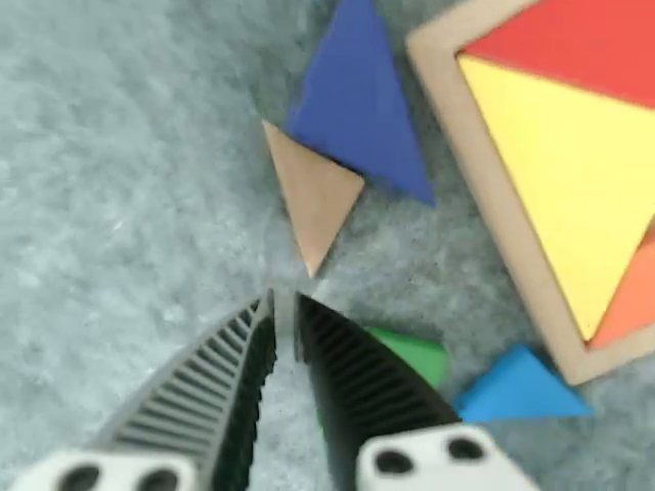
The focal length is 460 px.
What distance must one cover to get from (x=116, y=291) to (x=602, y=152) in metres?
0.158

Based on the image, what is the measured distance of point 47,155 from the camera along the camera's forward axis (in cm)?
14.8

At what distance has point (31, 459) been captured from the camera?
0.189m

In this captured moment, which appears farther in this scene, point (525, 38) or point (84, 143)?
point (84, 143)

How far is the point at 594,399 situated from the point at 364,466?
0.125m

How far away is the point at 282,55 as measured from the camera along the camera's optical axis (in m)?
0.138

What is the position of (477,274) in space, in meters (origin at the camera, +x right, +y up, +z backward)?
(0.052, -0.011, -0.150)

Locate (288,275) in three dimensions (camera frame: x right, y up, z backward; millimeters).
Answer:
(-10, -12, -157)

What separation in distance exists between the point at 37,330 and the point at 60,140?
0.070m

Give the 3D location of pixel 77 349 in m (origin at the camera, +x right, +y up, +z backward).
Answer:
(-0.087, -0.039, -0.169)

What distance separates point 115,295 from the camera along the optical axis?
16.2cm

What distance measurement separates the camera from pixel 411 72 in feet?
0.457

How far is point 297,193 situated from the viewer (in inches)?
5.68

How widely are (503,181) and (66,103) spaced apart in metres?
0.134

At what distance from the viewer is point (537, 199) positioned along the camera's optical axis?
5.40 inches

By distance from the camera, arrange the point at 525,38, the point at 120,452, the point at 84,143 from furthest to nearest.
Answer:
1. the point at 84,143
2. the point at 525,38
3. the point at 120,452

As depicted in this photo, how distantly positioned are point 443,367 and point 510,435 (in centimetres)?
4.0

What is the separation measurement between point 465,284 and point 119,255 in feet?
0.377

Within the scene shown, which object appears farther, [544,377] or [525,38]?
[544,377]

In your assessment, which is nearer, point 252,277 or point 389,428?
point 389,428

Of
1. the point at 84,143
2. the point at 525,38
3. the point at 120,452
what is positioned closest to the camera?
the point at 120,452

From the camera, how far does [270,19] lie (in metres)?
0.136

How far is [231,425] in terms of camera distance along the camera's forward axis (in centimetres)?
8.5
